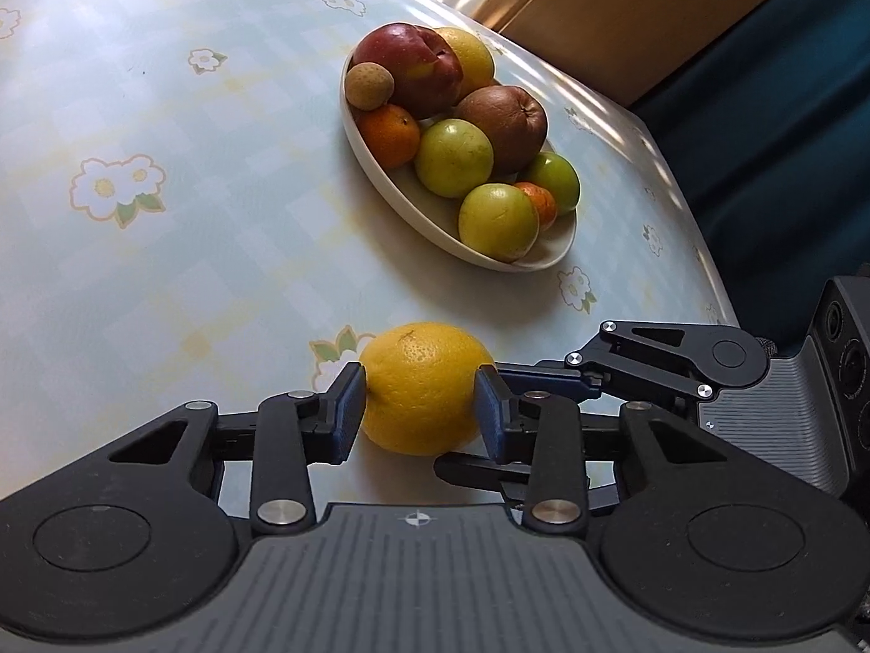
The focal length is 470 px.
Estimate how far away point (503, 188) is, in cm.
24.1
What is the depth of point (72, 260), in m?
0.135
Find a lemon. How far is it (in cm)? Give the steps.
Location: (419, 366)
Edge pixels: (426, 322), (426, 455)
Apparent size = 455 - 322 = 133 px
Real size ~ 4.3 cm
Depth = focal length * real size / apparent size = 470 * 4.3 / 133 = 15.2 cm
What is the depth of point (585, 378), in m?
0.189
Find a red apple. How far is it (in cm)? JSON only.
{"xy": [425, 70], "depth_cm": 23.8}
